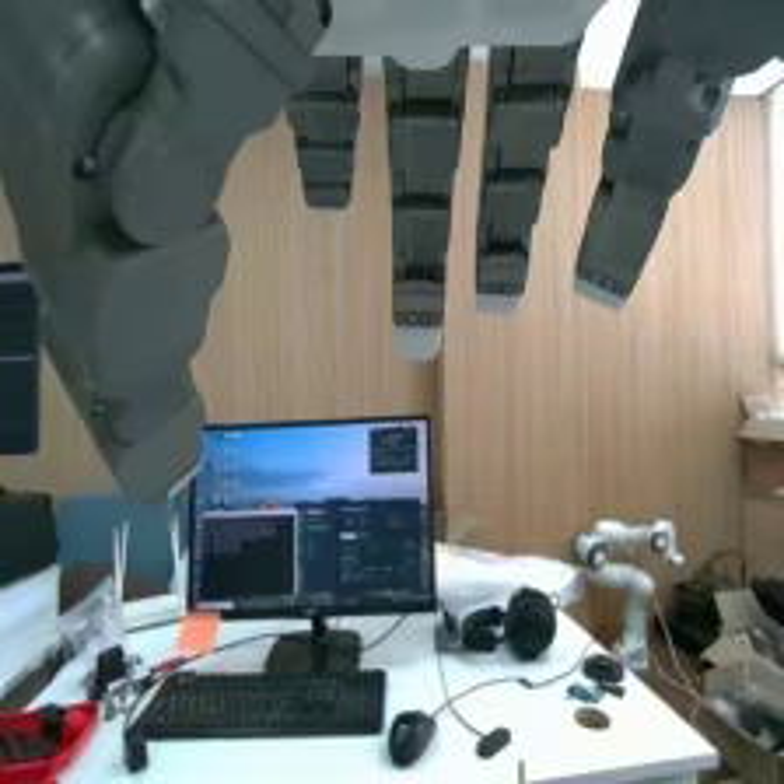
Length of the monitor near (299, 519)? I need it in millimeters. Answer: roughly 528 mm
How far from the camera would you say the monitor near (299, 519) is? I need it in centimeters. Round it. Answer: roughly 106 cm
